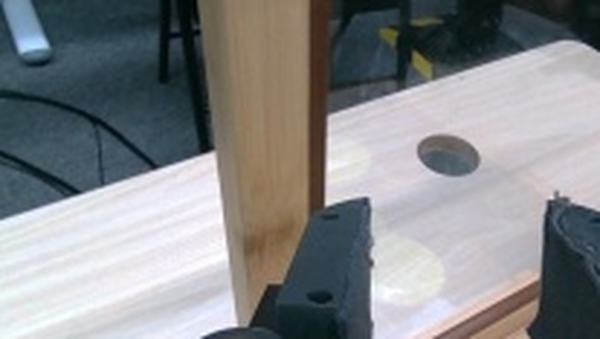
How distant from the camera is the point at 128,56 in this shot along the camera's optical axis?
171.3 centimetres

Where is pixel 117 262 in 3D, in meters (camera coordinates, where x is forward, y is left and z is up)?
(0.399, 0.108, -0.057)

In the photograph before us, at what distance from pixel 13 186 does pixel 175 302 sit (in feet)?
3.57

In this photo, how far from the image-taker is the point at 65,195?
4.375 feet

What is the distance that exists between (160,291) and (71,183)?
1051mm

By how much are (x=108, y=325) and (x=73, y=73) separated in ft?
4.54

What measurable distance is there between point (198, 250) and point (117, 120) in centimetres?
117.5

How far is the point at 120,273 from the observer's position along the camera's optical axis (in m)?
0.39

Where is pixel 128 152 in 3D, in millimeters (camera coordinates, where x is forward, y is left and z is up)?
(1438, 358, 33)

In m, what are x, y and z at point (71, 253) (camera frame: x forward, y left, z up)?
(0.404, 0.135, -0.052)

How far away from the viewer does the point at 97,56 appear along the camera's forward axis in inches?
67.15

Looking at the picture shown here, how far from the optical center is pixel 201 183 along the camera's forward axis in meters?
0.45

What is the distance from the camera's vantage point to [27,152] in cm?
142.7

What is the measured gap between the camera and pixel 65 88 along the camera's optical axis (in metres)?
1.60

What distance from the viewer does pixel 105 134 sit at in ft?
4.86

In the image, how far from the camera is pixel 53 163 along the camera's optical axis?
4.613ft
